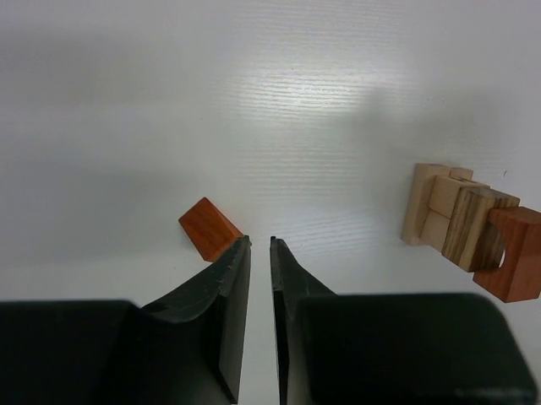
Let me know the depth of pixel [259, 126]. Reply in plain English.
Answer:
Close to 25.2 centimeters.
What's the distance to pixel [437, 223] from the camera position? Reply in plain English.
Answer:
It's 28.3 centimeters away.
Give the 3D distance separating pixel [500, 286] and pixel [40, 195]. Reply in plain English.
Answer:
My estimate is 33.0 centimeters.
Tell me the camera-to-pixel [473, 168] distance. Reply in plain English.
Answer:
Around 30.8 centimeters.
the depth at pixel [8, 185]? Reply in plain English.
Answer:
Approximately 22.7 centimeters.
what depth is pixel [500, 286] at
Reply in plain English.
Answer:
About 22.7 centimeters from the camera.
